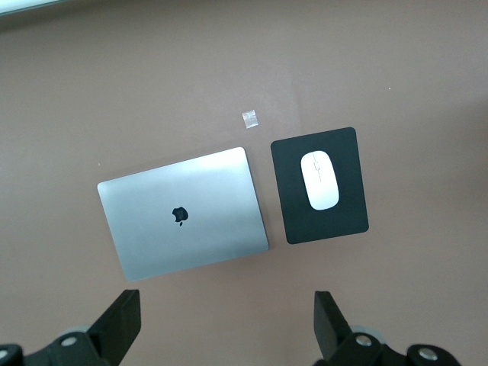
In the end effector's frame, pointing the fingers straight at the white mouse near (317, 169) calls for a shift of 14 centimeters to the right and 6 centimeters up.
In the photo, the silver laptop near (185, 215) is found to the left of the gripper.
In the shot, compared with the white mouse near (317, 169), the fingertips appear lower.
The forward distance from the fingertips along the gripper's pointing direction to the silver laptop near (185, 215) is 41 centimeters.
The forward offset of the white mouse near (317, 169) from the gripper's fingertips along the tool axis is 40 centimeters.
